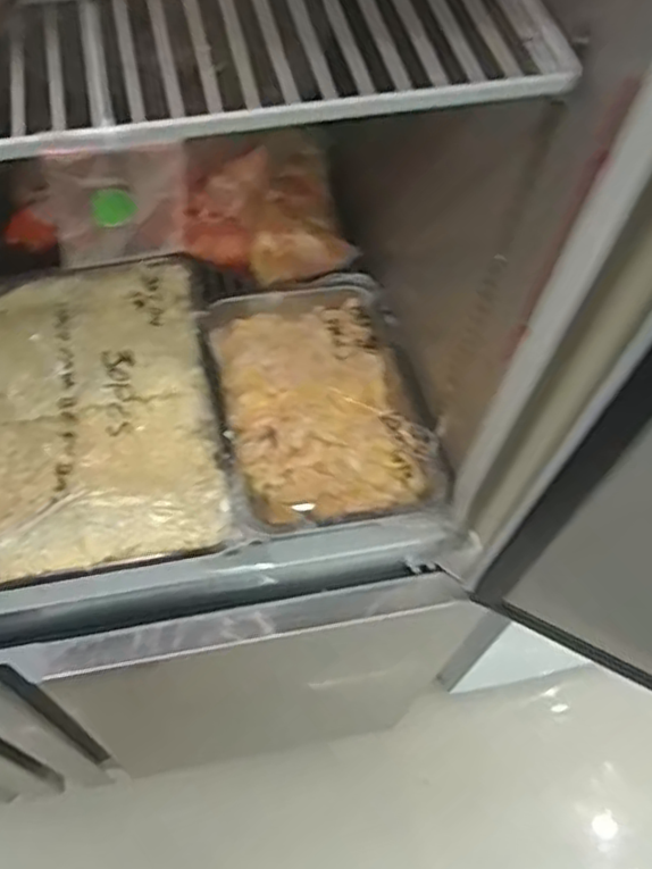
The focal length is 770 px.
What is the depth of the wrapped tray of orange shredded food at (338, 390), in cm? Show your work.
Edges: (299, 285), (348, 522)
Actual size ≈ 25.4 cm
Size in pixels = sqrt((348 - 299)^2 + (522 - 285)^2) = 242 px
Distance = focal length * actual size / size in pixels = 770 * 25.4 / 242 = 80.8 cm
